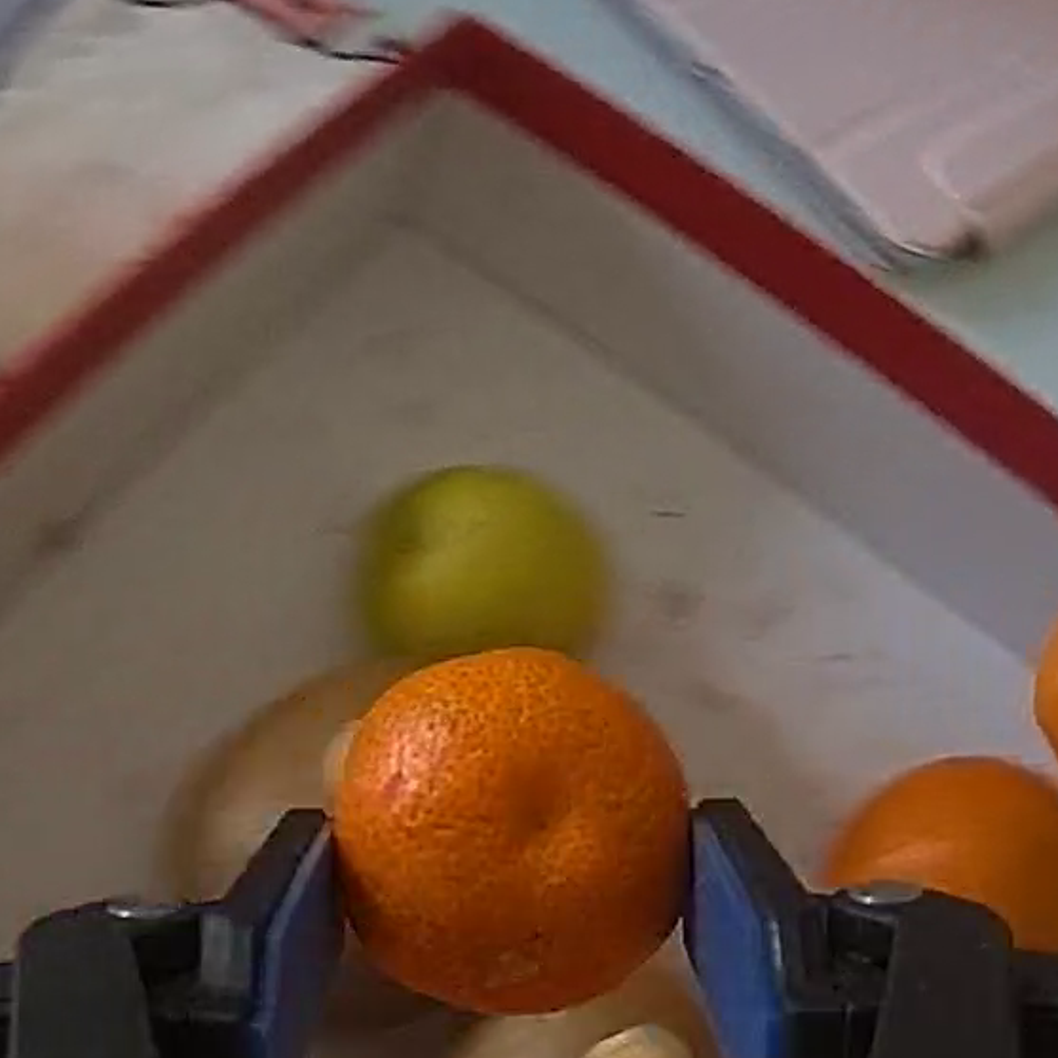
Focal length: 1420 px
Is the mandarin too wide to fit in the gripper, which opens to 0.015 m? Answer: Yes
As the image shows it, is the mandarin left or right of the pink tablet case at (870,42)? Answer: Left
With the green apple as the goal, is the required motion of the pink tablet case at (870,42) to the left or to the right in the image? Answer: Left
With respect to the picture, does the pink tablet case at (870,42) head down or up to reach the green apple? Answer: Down
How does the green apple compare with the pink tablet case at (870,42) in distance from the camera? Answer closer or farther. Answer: Closer
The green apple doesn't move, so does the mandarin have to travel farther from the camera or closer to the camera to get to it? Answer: Farther
